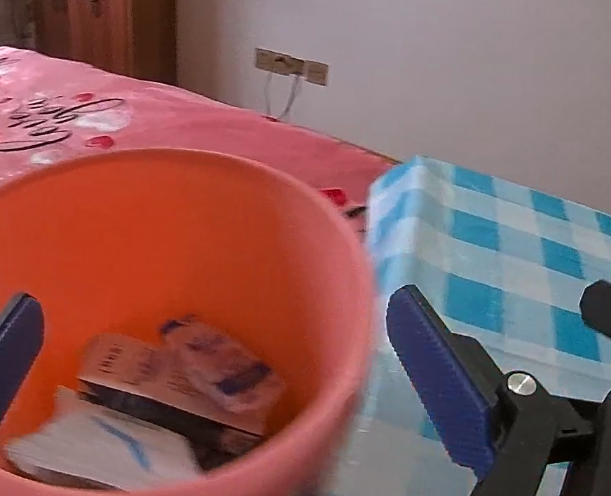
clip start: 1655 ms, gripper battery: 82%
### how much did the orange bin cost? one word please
unknown

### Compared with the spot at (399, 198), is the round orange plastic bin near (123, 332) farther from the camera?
no

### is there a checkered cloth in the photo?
yes, there is

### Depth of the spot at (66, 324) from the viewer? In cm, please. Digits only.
24

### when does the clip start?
the clip starts at 1655 ms.

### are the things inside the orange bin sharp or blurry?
a bit blurry

